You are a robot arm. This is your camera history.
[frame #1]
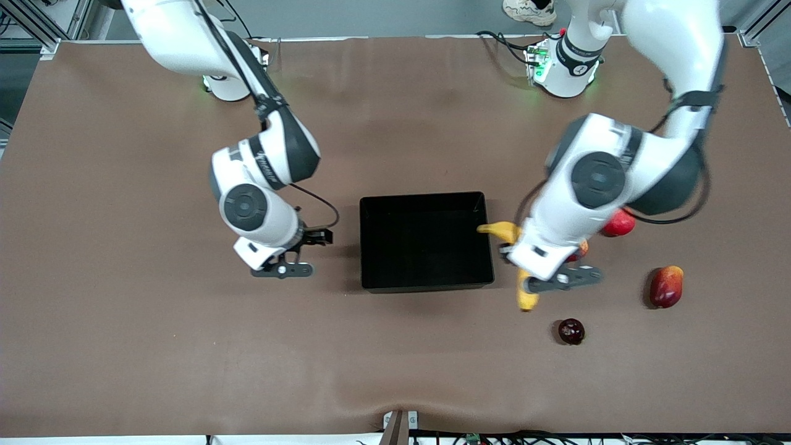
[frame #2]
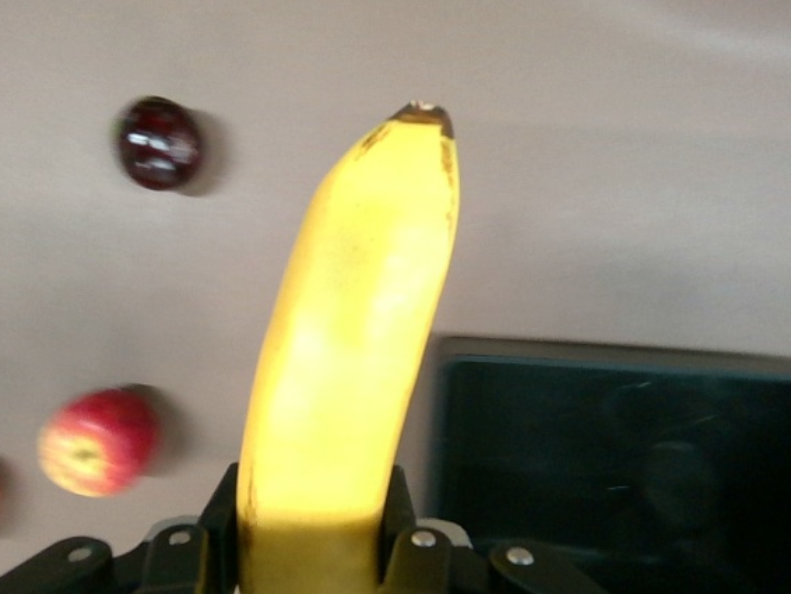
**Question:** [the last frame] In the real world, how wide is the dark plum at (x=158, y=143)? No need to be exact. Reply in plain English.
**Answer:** I'd say 0.06m.

